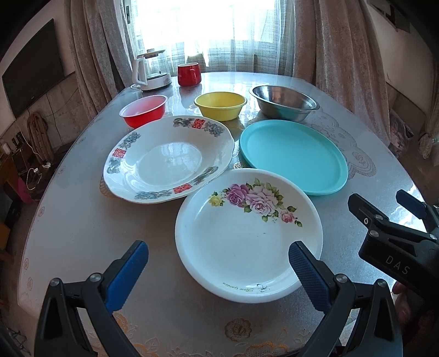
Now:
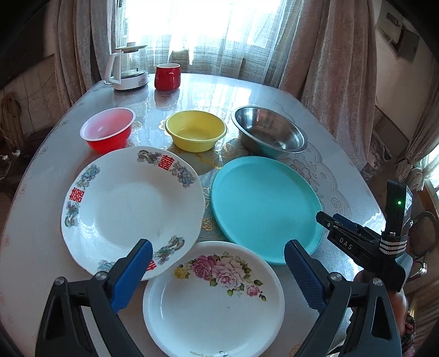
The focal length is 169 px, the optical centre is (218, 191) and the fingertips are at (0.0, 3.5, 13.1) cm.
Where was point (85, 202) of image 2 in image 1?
[127, 158]
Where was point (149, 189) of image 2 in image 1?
[185, 146]
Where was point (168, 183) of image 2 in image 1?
[201, 137]
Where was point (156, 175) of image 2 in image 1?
[191, 134]
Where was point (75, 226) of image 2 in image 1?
[116, 173]
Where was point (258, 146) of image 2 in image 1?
[277, 110]
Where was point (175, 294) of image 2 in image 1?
[209, 221]
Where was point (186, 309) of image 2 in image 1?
[220, 235]
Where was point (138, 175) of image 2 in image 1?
[174, 136]
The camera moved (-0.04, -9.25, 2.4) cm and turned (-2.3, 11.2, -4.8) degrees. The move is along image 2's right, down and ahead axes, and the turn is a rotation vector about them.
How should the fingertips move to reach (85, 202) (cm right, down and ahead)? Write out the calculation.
Match in image 1: (127, 158)
Lens distortion: too large to triangulate
Depth by eye ≈ 18.3 cm
Right of the camera ≈ -18.6 cm
Down from the camera ≈ 1.5 cm
Offset = (right, down, depth) - fingertips = (-18.6, 1.5, 18.3) - (0.0, 3.5, 13.1) = (-18.6, -2.0, 5.2) cm
Between the fingers? no
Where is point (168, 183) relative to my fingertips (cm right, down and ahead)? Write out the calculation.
Match in image 1: (201, 137)
Lens distortion: small
Without the rotation = (201, 137) rotated by (2.3, -11.2, 4.8) degrees = (171, 124)
Parallax in y = 124 - 183 = -59 px
Pixels from centre = 124 - 191 = -67 px
Depth = (focal length * move down - pixels from centre * move ahead) / parallax = (169 * (-9.25) - (-67) * 2.4) / (-59) = (-1563.25 - (-160.8)) / (-59) = -1402.45 / (-59) = 23.8 cm
Right of the camera ≈ -7.2 cm
Down from the camera ≈ -1.2 cm
Offset = (right, down, depth) - fingertips = (-7.2, -1.2, 23.8) - (0.0, 3.5, 13.1) = (-7.2, -4.7, 10.7) cm
Between the fingers? no
